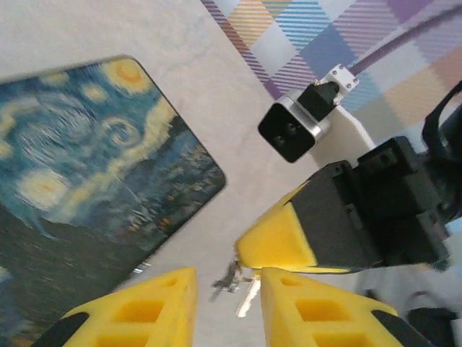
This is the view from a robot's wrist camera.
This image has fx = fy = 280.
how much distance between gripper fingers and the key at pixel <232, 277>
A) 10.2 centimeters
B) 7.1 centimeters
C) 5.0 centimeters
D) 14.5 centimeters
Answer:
B
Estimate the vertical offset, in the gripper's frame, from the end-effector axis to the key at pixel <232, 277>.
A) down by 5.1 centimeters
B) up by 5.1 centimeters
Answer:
A
